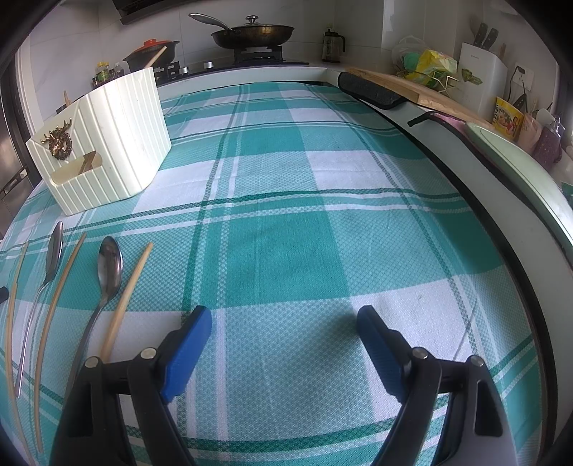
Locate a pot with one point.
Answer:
[152, 52]

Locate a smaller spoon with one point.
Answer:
(54,254)

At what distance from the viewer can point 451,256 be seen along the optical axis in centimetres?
13.7

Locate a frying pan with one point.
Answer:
(250,34)

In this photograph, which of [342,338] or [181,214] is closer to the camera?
[342,338]

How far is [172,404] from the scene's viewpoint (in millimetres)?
84

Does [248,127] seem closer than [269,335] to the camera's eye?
No

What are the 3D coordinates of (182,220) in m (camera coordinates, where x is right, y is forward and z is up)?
(-0.081, 0.165, 0.022)

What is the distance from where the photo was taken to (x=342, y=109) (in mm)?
341

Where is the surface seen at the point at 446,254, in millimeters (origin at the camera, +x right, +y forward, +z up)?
(129, 138, -5)

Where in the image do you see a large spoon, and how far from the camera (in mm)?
(109,265), 118 mm

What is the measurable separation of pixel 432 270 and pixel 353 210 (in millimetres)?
77

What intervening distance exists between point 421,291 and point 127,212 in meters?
0.257

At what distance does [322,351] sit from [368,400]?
0.037 metres

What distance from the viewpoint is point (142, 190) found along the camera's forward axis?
0.641 feet

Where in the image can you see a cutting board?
[412,86]

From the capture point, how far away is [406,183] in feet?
0.636

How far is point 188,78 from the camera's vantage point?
45.3cm

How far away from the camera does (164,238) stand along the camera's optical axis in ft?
0.502

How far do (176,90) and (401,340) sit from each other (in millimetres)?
721

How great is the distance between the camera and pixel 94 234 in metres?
0.159

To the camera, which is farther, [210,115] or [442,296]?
[210,115]
